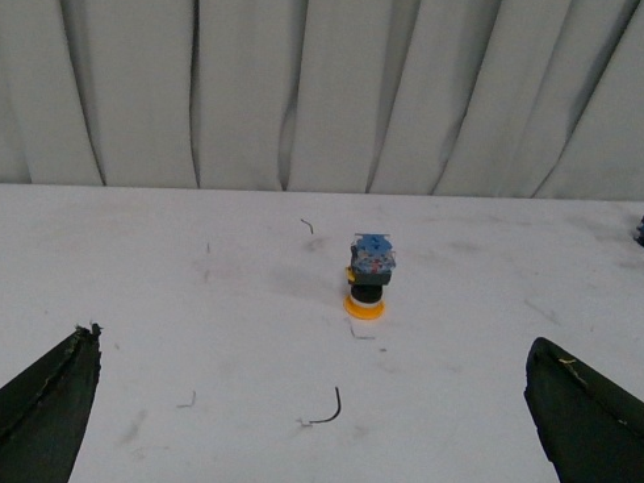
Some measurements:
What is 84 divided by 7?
84 divided by 7 is 12.

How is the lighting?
Dim, soft and fairly even.

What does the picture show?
A small blue and black object with a yellow-orange round base stands on a marked white surface in front of a pale curtain, with dark gripper fingers at the lower corners.

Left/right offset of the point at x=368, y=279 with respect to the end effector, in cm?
9.0 cm right

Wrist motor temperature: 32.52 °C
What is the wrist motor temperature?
The wrist motor temperature is 32.52 °C.

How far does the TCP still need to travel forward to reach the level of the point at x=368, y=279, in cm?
~30.4 cm

